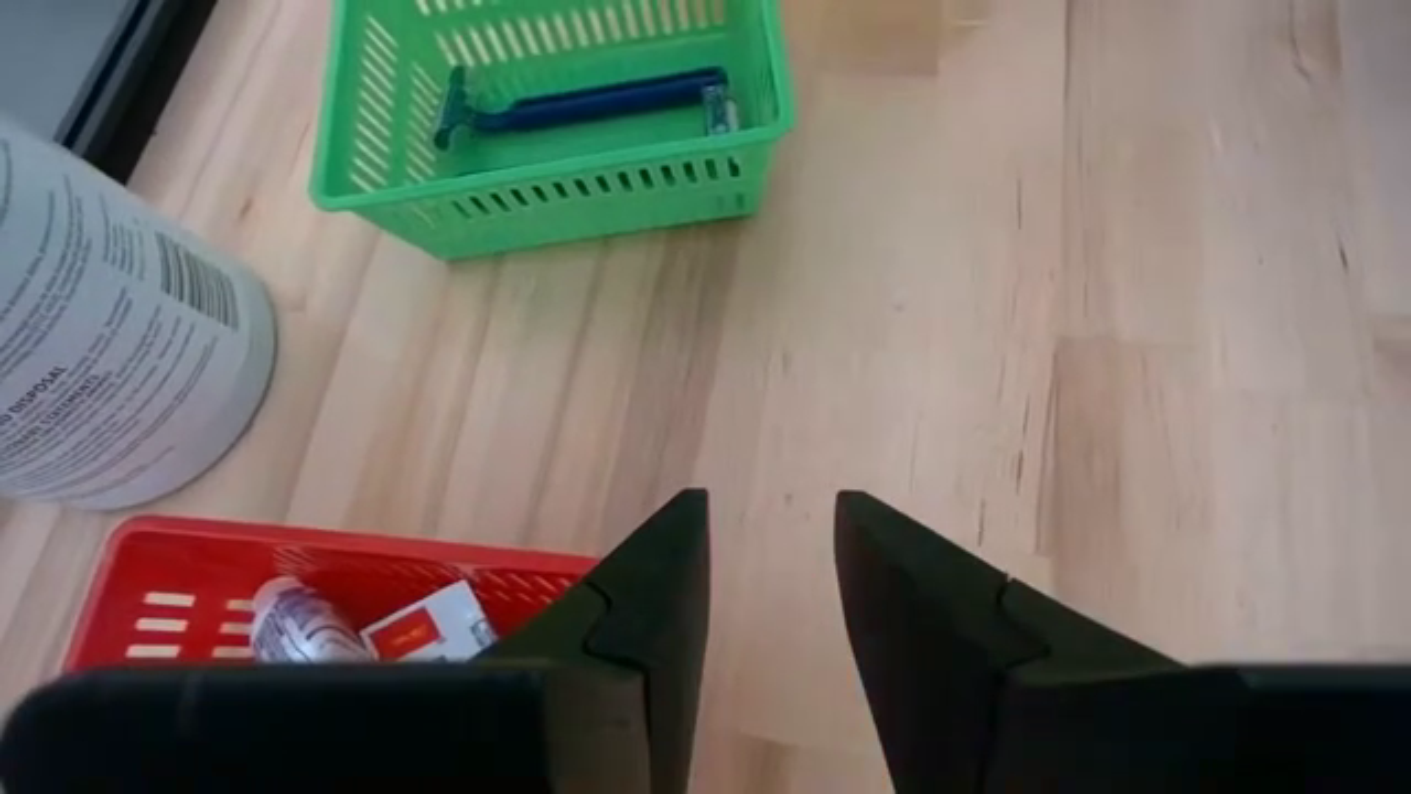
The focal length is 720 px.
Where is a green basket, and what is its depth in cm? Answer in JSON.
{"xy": [550, 188], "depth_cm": 22.3}
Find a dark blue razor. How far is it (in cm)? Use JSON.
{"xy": [596, 100], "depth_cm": 27.5}
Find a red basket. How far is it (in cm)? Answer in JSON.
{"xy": [153, 596], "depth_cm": 19.5}
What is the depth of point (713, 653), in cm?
21.2
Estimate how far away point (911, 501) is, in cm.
22.0
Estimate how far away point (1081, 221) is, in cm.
24.3
